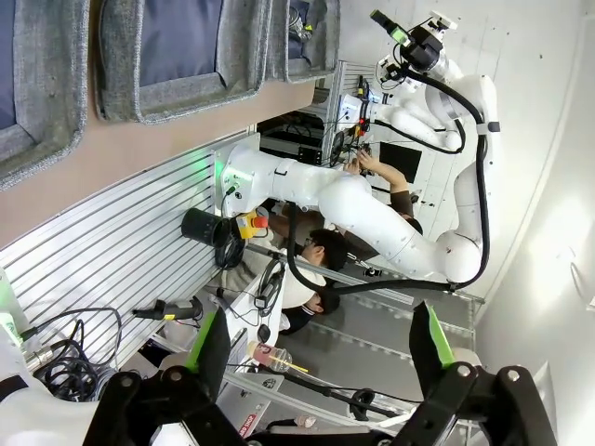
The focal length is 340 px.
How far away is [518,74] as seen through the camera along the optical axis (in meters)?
2.60

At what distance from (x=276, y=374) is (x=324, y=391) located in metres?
0.38

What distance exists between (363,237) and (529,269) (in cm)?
298.1

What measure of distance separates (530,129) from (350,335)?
294.4cm

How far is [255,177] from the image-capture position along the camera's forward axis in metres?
0.89

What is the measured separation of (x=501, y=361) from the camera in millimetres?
2864

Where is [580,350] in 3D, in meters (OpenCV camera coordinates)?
(1.878, 0.824, 1.585)

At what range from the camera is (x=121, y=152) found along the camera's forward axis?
39.6 cm

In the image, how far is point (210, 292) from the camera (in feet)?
3.51

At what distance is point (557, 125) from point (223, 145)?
11.168ft

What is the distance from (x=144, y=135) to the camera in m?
0.43

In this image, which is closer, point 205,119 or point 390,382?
point 205,119

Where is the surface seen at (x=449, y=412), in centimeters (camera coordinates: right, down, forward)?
(4.1, 5.1, 7.7)

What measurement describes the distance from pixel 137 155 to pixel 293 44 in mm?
504

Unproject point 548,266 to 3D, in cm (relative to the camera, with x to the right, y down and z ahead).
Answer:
(220.9, 33.9, 242.2)

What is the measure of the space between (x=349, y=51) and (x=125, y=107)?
11.118 feet

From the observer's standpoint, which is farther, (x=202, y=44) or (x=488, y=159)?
(x=488, y=159)

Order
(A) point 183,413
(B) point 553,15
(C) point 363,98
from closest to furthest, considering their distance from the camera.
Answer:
(A) point 183,413 < (C) point 363,98 < (B) point 553,15

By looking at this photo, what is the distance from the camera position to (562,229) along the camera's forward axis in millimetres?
2299

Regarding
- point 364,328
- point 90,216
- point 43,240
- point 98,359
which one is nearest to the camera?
point 43,240

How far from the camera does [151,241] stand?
2.346ft

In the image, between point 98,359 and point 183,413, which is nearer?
point 183,413

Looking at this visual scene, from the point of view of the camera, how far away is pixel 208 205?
2.957 ft
